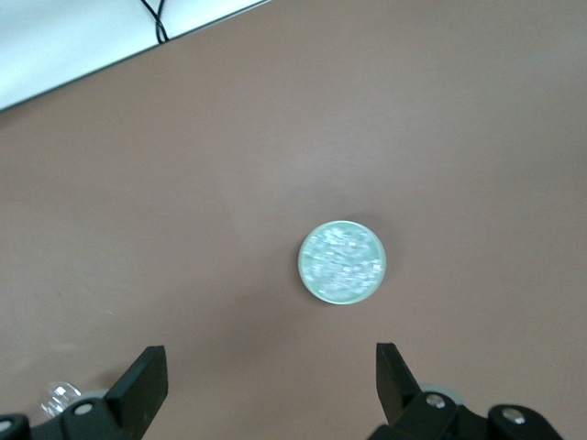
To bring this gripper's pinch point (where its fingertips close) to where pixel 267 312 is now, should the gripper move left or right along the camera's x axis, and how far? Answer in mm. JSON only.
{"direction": "left", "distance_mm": 39}

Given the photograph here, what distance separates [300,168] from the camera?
0.62 m

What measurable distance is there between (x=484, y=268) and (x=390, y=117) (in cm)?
31.1

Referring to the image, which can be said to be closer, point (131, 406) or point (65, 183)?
point (131, 406)

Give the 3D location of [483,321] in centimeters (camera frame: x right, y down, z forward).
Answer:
(33.2, 17.6, 62.2)

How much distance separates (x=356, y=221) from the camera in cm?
61.9

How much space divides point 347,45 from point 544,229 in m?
0.47

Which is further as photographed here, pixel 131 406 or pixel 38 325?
pixel 38 325

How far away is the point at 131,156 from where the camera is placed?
2.017 feet

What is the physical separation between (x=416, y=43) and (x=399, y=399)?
641 millimetres

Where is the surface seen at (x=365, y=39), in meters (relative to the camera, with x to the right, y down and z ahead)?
(0.121, -0.314, 0.609)

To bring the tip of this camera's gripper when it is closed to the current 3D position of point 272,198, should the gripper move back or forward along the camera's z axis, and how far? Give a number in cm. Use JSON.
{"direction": "forward", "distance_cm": 45.3}

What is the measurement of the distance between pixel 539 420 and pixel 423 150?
0.57 metres

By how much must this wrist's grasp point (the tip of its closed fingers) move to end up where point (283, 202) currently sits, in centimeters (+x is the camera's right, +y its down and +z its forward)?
(-0.9, -9.3, 45.3)

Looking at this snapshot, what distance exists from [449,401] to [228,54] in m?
0.63

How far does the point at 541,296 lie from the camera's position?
2.038 feet

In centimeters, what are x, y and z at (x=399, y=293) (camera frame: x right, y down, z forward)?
(18.2, 12.7, 62.1)

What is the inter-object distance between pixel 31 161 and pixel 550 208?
913mm

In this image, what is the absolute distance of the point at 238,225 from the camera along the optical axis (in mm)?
618

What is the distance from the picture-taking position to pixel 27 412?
625 mm

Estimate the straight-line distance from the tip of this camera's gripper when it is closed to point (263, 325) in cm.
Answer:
47.7

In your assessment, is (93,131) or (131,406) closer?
(131,406)

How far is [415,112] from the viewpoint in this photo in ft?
2.01

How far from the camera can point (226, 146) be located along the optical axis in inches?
24.19

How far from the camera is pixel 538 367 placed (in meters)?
0.62
